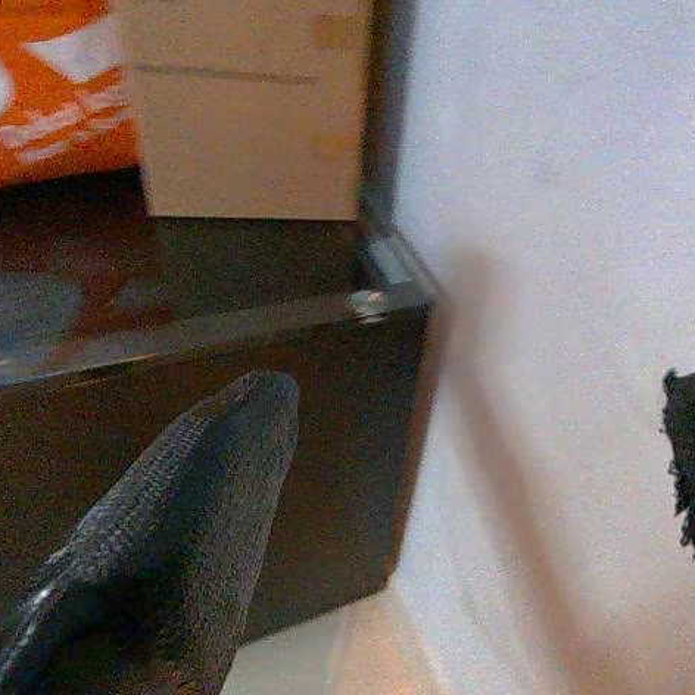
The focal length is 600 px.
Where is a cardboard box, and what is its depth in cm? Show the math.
Pixel: (248, 77)
Edges: (134, 103), (364, 103)
Size in pixels = 364 - 134 = 230 px
Real size ~ 16.3 cm
Depth = focal length * real size / size in pixels = 600 * 16.3 / 230 = 42.5 cm
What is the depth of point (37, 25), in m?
0.40
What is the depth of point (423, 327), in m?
0.46
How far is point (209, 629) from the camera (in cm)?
6.7
